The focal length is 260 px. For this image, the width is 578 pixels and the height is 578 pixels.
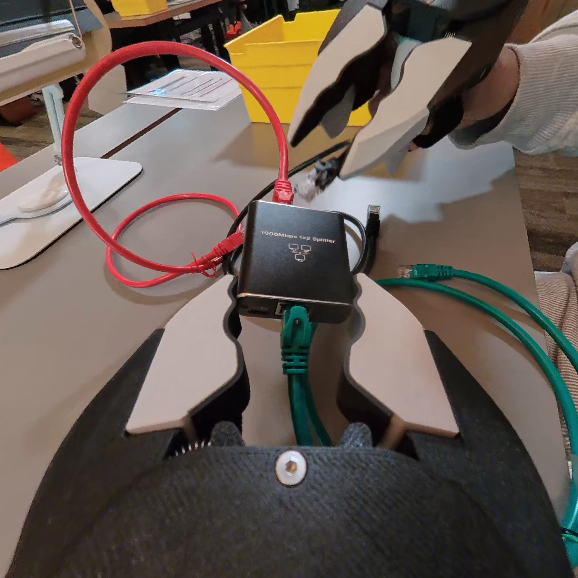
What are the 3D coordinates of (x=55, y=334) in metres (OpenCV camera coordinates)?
(-0.200, 0.040, 0.226)

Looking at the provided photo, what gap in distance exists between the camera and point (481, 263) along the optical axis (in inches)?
8.51

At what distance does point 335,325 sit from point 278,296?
4.00 inches

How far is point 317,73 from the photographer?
0.165m

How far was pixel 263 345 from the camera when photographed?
0.642 feet

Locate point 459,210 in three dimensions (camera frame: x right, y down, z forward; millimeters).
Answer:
(175, -80, 260)

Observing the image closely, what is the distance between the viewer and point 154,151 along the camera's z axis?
0.433 meters

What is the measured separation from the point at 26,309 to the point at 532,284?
444 mm

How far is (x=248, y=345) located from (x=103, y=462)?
0.469ft

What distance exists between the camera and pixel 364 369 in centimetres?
7.4

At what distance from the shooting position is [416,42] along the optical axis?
0.166 meters

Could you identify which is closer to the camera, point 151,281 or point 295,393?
point 295,393

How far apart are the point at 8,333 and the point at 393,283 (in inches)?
13.24

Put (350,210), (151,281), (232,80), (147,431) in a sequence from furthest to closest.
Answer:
(232,80)
(350,210)
(151,281)
(147,431)

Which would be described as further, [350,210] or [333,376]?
[350,210]

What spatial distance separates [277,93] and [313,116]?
30.2 centimetres

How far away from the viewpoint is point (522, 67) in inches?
7.49

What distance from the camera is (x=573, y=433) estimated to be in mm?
131

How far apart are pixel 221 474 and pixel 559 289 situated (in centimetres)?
38.5

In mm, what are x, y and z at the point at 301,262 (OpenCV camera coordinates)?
(6, -12, 120)

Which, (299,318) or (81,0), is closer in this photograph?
(299,318)

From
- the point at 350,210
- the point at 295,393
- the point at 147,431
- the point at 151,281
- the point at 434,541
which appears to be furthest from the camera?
the point at 350,210

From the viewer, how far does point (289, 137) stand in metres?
0.172
